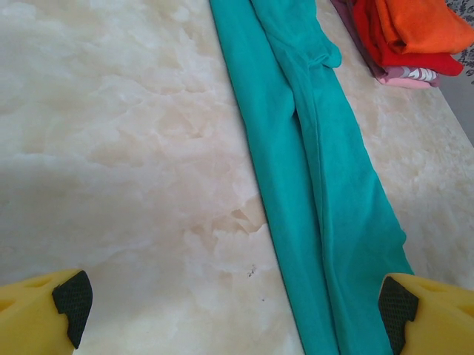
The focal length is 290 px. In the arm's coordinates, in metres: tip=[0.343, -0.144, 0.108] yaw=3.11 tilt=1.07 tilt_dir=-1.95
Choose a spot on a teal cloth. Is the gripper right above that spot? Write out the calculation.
Teal cloth: at (338, 236)
Spot straight below the gripper: (147, 309)
Offset right in the picture ≈ 0.157 m
Offset up in the picture ≈ 0.067 m
Picture right, in the arm's axes = (cos(yaw), sin(yaw)) = (cos(3.11), sin(3.11)) = (-1.000, 0.032)
Picture up, in the arm's axes = (-sin(yaw), cos(yaw)) = (-0.032, -1.000)
Move = offset right * picture right + offset up * picture up = 0.157 * (-1.000, 0.032) + 0.067 * (-0.032, -1.000) = (-0.159, -0.062) m
New position = tip + move = (0.343, -0.144) + (-0.159, -0.062) = (0.184, -0.206) m
Length of the move = sqrt((-0.159)^2 + (-0.062)^2) = 0.171 m
Lined up (within 0.02 m)? 0.171 >= 0.02, so no
